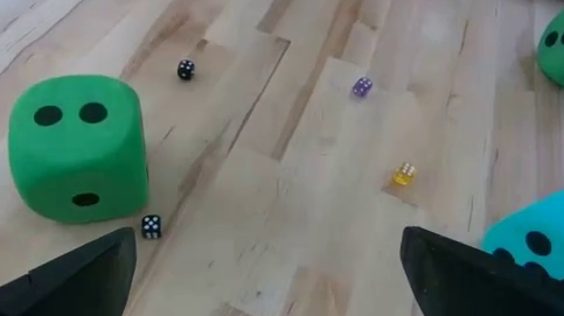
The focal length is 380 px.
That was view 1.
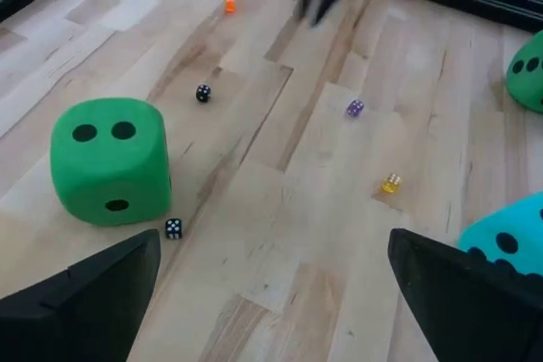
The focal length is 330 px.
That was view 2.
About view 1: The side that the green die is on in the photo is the left.
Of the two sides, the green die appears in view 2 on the left.
